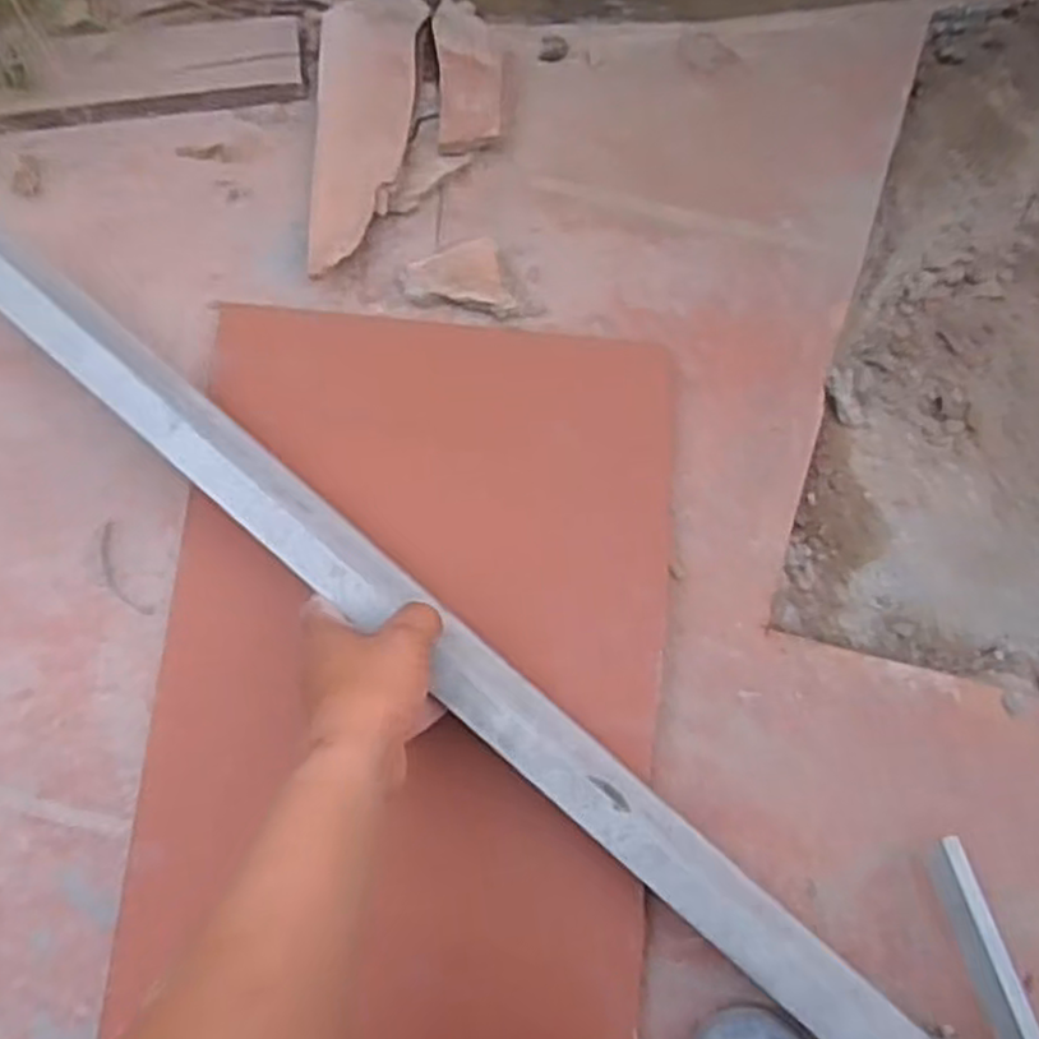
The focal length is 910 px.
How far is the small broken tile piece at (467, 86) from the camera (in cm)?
64.0
